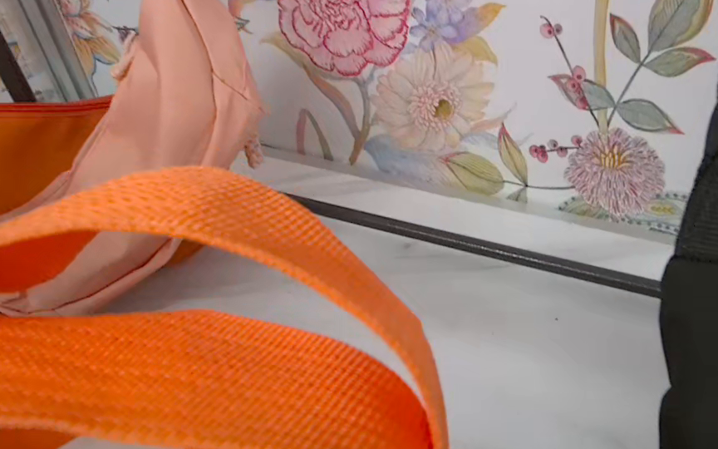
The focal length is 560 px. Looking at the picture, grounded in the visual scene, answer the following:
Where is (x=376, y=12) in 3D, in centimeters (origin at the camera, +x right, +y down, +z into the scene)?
(2.0, -19.5, 53.5)

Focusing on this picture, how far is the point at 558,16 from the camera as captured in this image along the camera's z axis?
452mm

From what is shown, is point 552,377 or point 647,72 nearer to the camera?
point 552,377

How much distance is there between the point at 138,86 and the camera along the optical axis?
1.373ft

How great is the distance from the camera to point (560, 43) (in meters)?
0.464

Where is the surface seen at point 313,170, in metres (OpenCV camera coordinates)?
(-0.046, -0.059, 0.631)

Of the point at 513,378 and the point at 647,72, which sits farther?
the point at 647,72

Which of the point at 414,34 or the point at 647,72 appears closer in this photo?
the point at 647,72

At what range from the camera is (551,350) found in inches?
16.12

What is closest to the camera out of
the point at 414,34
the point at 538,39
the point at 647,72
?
the point at 647,72

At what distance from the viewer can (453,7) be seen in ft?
1.620

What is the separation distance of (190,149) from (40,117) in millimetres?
178

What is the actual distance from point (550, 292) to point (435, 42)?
0.244 meters

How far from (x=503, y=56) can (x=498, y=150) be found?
0.093 m

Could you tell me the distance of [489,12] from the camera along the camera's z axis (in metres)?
0.479

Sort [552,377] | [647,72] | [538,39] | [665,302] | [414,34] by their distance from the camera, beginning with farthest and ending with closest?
[414,34], [538,39], [647,72], [552,377], [665,302]

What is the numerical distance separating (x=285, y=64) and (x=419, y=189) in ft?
0.651

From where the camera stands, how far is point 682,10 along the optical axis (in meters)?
0.401

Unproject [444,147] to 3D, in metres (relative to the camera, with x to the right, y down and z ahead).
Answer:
(0.093, -0.078, 0.582)

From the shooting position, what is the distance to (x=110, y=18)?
2.394ft

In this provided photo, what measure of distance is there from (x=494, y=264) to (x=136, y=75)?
312 millimetres

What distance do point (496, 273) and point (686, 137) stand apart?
0.667ft

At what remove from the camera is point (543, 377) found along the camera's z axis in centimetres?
39.4
